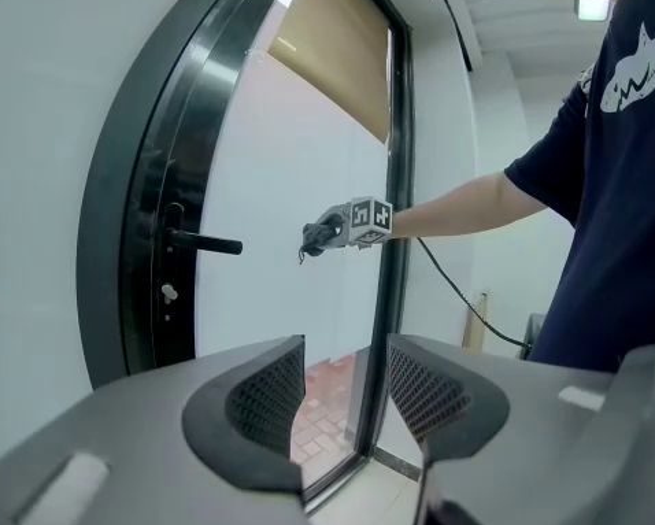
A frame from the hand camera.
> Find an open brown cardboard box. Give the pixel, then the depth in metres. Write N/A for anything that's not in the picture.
N/A
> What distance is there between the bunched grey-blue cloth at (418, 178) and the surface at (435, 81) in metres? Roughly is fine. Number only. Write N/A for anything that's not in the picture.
N/A
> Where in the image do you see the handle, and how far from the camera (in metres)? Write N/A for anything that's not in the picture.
(210, 244), 0.31 m
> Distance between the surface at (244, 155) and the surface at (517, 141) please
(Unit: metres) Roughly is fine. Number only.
1.60
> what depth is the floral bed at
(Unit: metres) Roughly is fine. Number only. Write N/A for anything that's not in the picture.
N/A
